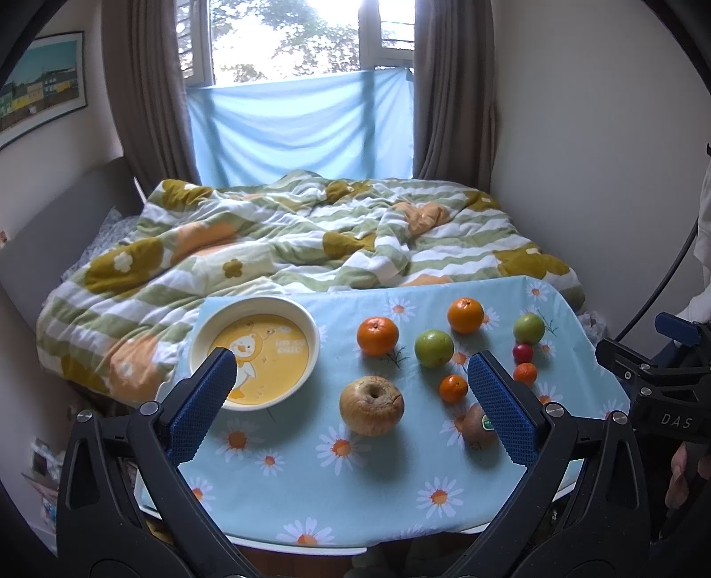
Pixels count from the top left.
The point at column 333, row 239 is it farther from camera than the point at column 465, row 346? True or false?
true

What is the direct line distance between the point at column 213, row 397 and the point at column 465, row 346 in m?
0.376 metres

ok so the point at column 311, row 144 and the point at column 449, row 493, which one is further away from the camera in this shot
the point at column 311, row 144

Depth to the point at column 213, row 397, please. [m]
0.084 metres

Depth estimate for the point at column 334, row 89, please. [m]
1.266 metres

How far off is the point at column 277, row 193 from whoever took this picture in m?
1.221 metres

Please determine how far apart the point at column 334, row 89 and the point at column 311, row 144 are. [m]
0.353 metres

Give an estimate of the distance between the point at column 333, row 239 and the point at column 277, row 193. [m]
0.539 metres

